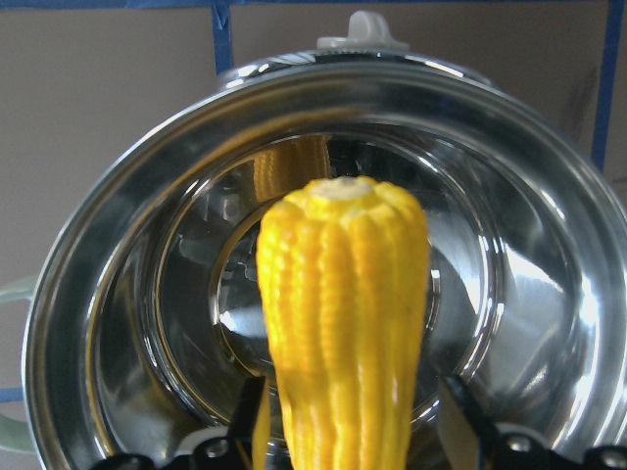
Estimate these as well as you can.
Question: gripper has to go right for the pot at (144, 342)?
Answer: no

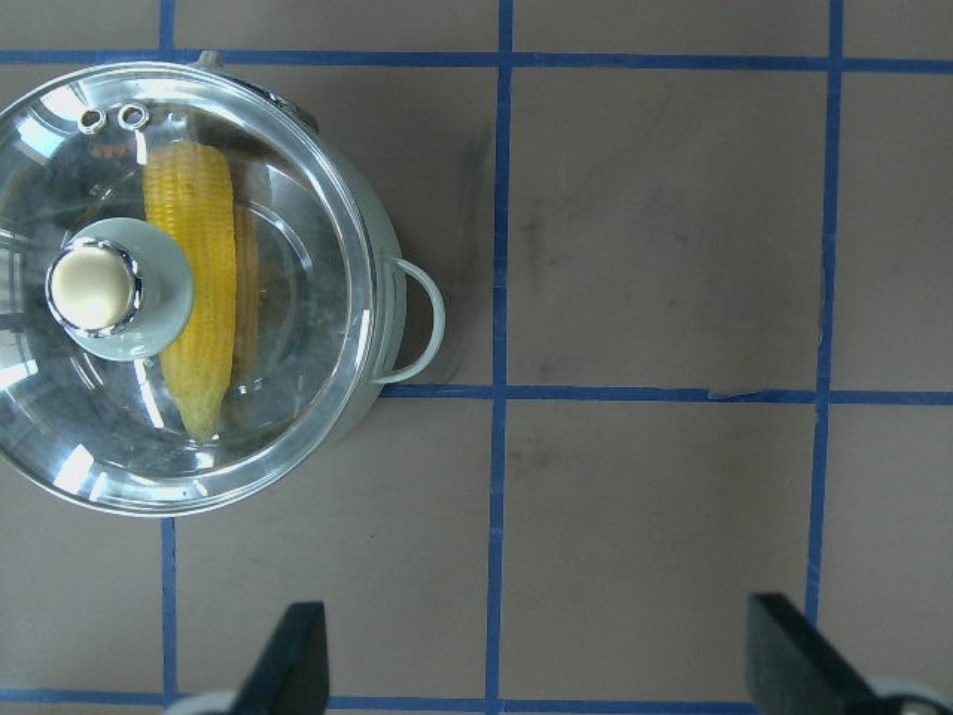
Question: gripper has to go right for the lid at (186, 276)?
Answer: no

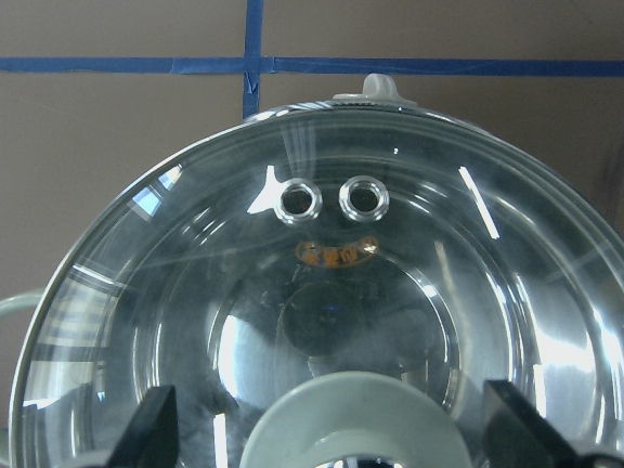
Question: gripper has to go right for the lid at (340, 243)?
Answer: yes

